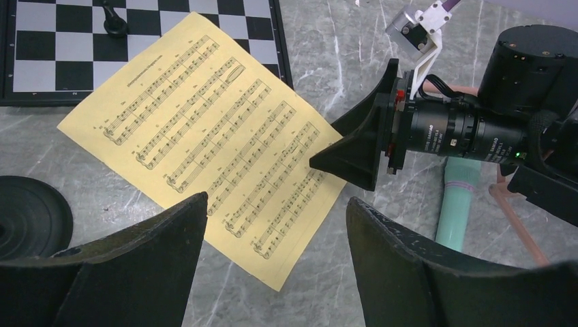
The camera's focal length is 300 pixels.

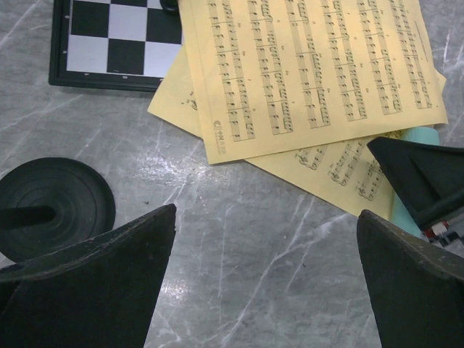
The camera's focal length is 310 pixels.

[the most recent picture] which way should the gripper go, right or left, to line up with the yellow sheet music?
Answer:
right
